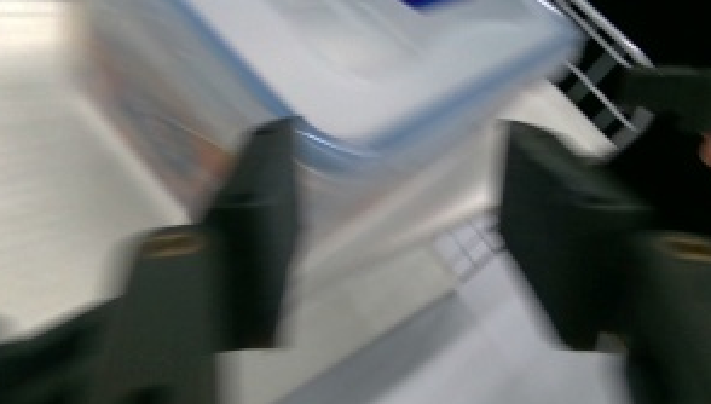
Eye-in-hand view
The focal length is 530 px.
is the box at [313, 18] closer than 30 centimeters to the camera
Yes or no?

Yes

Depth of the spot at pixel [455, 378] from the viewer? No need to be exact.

43 centimeters

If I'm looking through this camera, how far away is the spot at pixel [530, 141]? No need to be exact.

10 centimeters

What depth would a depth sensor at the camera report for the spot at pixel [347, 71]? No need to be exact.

14 centimeters

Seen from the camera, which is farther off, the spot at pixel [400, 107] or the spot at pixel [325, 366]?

The spot at pixel [325, 366]

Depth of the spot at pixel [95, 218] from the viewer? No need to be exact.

16 centimeters

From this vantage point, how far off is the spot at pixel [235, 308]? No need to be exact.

8 centimeters

